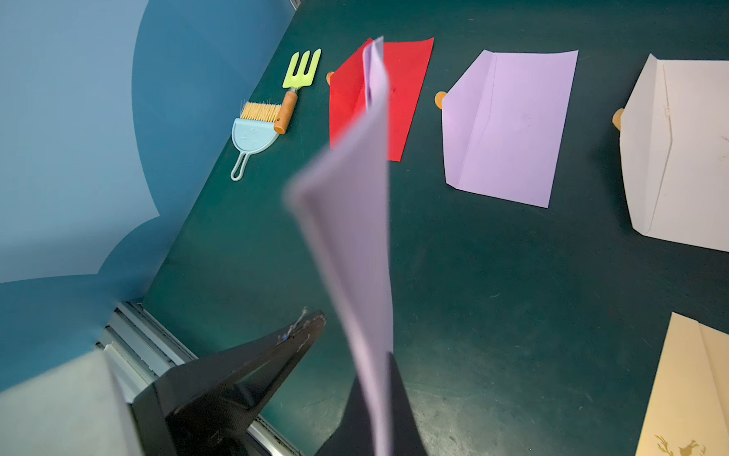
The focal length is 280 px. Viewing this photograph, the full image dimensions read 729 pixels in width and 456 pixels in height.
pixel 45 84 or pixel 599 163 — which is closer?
pixel 599 163

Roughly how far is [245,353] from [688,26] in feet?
1.98

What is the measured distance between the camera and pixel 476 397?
32.1 cm

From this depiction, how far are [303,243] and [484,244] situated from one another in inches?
10.46

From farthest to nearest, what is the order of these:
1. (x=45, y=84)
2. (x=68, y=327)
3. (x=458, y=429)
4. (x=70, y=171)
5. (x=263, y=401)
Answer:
(x=68, y=327) > (x=70, y=171) > (x=45, y=84) > (x=458, y=429) > (x=263, y=401)

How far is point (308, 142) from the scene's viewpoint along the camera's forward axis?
1.668 feet

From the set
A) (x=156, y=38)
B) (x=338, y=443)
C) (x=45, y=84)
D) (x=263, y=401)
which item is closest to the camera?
(x=338, y=443)

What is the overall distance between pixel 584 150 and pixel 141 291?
78.8cm

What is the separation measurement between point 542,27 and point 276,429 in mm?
661

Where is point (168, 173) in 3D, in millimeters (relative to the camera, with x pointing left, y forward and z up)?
(375, 539, 100)

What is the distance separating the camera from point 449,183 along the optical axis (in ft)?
1.29

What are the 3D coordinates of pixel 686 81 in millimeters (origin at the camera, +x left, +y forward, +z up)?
(-395, 329, 167)

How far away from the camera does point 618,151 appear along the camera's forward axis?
0.34m

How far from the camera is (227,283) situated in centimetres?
48.4

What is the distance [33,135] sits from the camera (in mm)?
387

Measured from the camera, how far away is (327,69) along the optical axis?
54.5cm

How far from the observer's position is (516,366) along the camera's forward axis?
316 mm

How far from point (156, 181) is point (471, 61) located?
59.2 centimetres

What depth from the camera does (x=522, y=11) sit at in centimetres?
43.3

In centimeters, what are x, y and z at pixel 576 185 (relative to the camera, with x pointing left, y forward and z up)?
(-26.1, 34.2, 5.0)

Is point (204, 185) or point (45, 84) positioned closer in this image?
point (45, 84)

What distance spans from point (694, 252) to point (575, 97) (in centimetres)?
21.2

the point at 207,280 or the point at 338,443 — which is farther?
the point at 207,280
